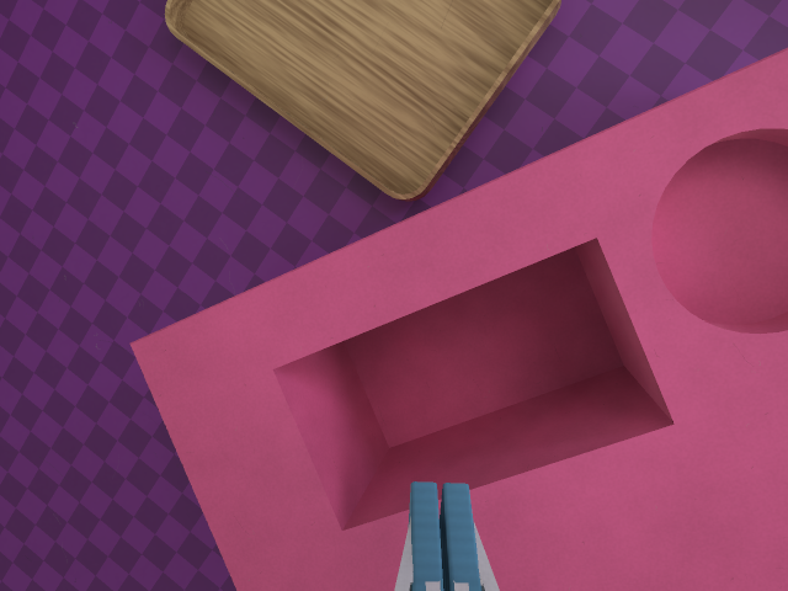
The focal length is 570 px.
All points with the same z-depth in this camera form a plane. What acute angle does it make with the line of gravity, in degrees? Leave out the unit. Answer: 77
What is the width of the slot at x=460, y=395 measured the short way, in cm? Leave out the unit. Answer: 4.9
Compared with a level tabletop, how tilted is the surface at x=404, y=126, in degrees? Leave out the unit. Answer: 0
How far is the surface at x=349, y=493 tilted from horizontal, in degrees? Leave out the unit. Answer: 90
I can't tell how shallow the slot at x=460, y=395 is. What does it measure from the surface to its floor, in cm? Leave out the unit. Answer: 6.3
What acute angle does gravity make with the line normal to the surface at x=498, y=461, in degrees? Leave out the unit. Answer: 90
